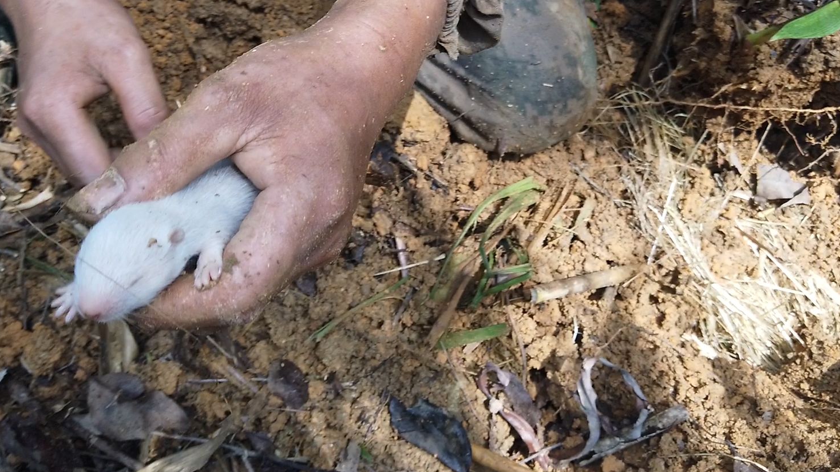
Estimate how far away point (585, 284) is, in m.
0.458
